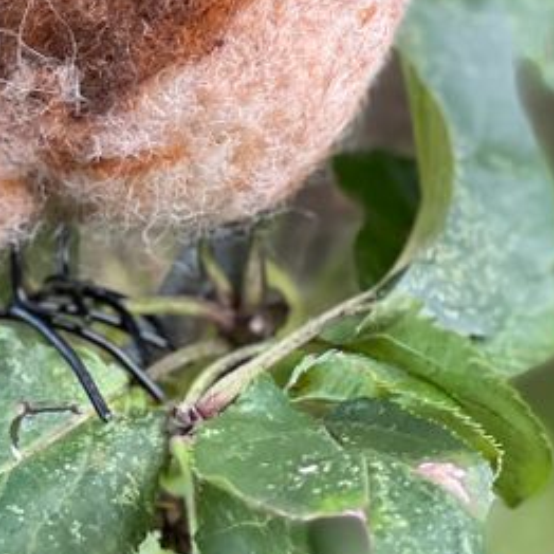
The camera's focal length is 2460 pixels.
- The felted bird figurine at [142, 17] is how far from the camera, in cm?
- 30.5cm
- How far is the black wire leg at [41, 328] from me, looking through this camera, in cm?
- 30.8cm
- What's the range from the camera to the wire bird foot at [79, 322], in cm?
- 31.7cm
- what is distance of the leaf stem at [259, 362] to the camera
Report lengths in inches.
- 11.9in
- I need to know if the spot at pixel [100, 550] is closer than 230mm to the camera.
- no
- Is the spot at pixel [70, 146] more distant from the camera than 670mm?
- no
